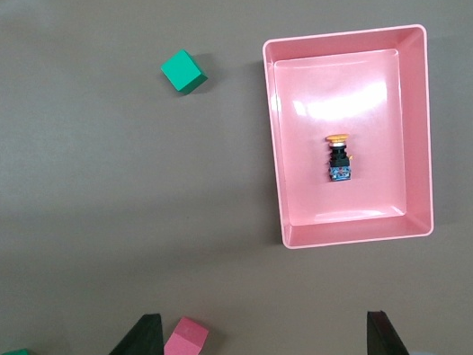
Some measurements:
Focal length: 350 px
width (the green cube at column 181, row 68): 50mm.
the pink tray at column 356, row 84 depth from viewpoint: 608mm.
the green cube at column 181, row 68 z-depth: 565mm.
